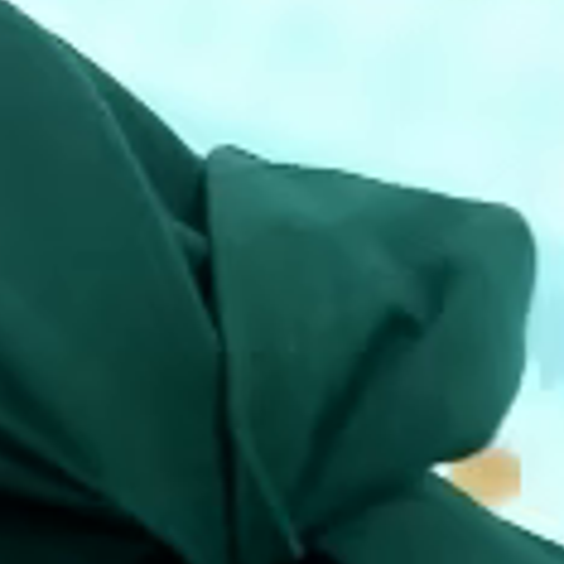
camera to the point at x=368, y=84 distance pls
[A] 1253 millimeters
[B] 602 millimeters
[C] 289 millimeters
[B] 602 millimeters
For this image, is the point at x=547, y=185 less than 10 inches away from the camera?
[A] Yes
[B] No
[B] No
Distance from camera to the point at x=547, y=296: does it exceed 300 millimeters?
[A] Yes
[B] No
[A] Yes
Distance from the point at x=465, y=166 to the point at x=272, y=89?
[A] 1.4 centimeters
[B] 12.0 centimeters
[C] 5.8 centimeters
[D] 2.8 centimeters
[B] 12.0 centimeters
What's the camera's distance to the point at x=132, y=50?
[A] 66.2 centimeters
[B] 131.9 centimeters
[A] 66.2 centimeters
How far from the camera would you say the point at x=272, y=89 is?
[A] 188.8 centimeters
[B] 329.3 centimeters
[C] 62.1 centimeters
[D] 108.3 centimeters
[C] 62.1 centimeters
